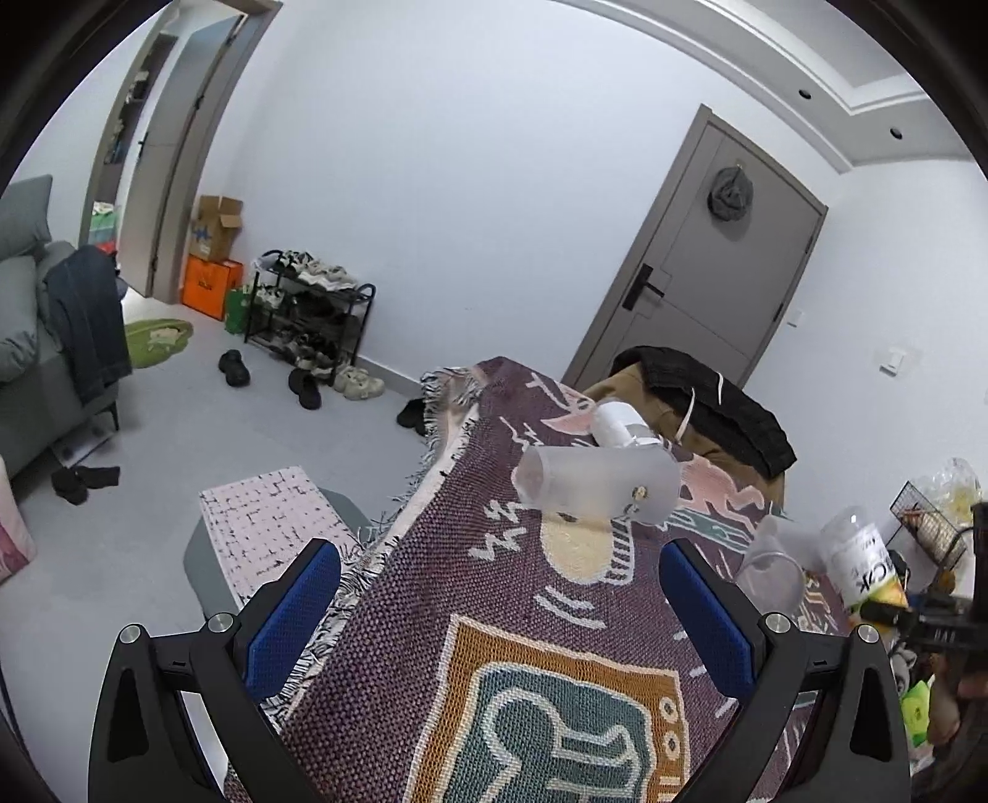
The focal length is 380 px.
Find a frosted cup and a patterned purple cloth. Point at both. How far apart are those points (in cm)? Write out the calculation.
Frosted cup: pixel (578, 480), depth ≈ 32.8 cm
Patterned purple cloth: pixel (516, 656), depth ≈ 19.9 cm
Difference across the image ≈ 10.9 cm
Depth difference = 32.8 - 19.9 = 12.9 cm
Total distance = √(difference across the image² + depth difference²) = √(10.9² + 12.9²) = 16.9 cm
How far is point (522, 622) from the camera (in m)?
0.225
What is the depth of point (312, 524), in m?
0.573
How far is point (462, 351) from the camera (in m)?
1.839
